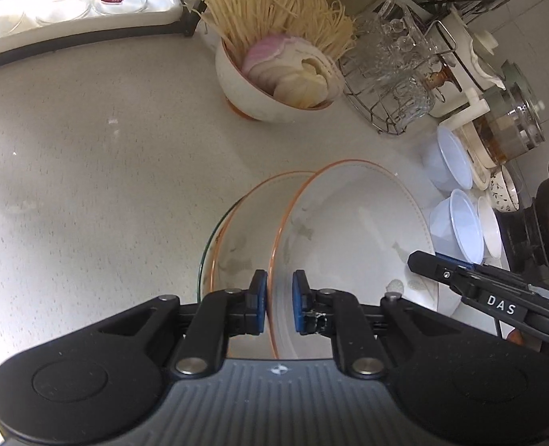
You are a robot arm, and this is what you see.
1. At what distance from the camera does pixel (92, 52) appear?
about 20.4 cm
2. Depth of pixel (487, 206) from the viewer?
about 47.0 cm
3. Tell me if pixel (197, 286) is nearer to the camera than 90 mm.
no
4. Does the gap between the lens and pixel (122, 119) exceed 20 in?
no
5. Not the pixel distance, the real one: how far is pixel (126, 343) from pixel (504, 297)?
about 20.7 cm
